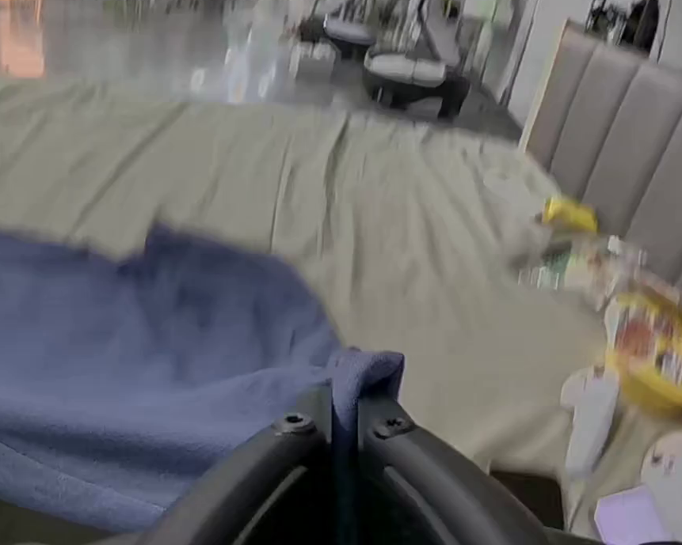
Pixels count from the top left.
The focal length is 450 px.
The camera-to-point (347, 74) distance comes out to three hundred thirty-eight centimetres.
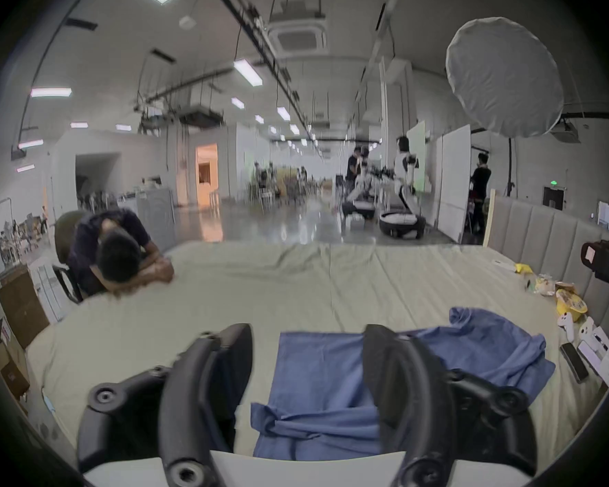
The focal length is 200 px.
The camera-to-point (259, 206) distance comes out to five hundred seventy centimetres.
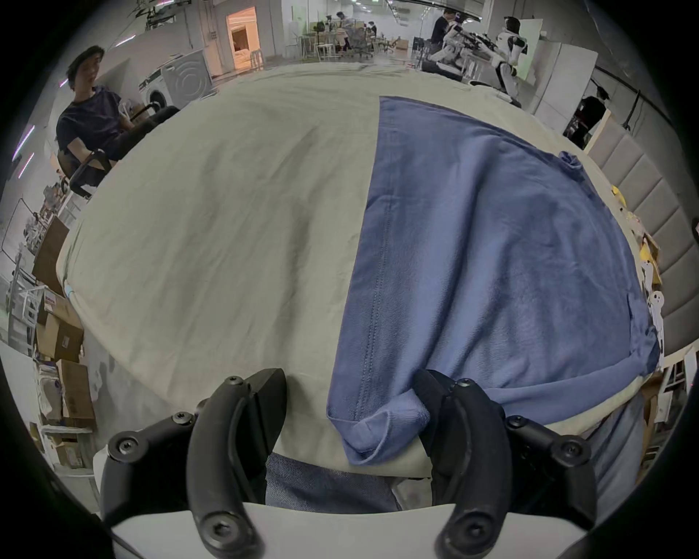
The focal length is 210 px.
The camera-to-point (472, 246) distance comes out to fourteen centimetres.
